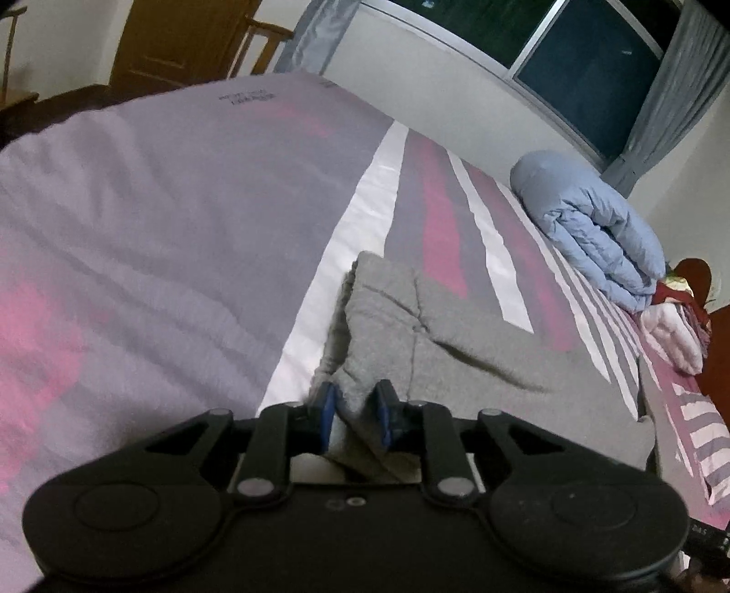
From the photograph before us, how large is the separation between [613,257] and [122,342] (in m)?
1.089

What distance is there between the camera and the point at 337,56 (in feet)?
4.113

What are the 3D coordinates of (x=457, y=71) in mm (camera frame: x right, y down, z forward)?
(469, -1121, 1252)

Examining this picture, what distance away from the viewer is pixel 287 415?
99mm

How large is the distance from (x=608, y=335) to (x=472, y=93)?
4.366 feet

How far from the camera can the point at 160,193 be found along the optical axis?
0.713 feet

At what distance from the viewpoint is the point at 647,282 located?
802mm

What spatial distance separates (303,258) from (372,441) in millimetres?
151

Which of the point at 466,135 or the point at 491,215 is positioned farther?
the point at 466,135

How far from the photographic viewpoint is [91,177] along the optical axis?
18.6 centimetres

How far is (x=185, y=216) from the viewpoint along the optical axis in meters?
0.215

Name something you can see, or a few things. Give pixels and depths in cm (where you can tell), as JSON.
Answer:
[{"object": "striped bedspread", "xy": [137, 228], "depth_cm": 18.5}, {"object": "folded light-blue duvet", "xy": [593, 228], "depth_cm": 76.1}, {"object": "dark window", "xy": [593, 55]}]

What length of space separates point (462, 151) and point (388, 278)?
156.4cm

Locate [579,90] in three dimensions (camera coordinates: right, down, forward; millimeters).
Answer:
(1164, -1154, 1209)

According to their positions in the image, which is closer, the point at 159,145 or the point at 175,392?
the point at 175,392

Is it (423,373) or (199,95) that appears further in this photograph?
(199,95)

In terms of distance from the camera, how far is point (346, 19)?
3.545ft

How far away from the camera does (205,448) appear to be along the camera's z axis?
0.237 feet
